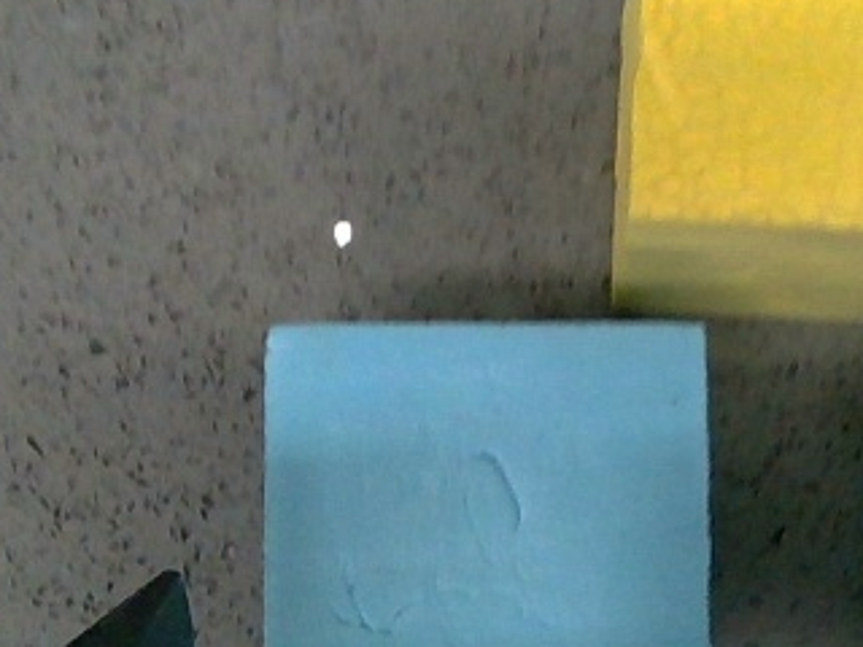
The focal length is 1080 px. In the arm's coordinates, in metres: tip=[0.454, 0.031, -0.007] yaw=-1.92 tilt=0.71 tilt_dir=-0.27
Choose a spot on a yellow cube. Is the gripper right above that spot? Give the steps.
Yellow cube: at (845, 66)
Going straight down, the gripper lands at: (602, 591)
Error right in the picture ~ 0.030 m
Error up in the picture ~ 0.066 m
Picture right, in the arm's axes = (cos(yaw), sin(yaw)) = (cos(-1.92), sin(-1.92)) = (-0.342, -0.940)
Picture up, in the arm's axes = (-sin(yaw), cos(yaw)) = (0.940, -0.342)
Move = error right * picture right + error up * picture up = 0.030 * (-0.342, -0.940) + 0.066 * (0.940, -0.342) = (0.052, -0.051) m
Goal = tip + move = (0.454, 0.031) + (0.052, -0.051) = (0.506, -0.020) m
Distance to move = sqrt(0.052**2 + (-0.051)**2) = 0.073 m
Lined up (within 0.02 m)? 0.073 >= 0.02, so no
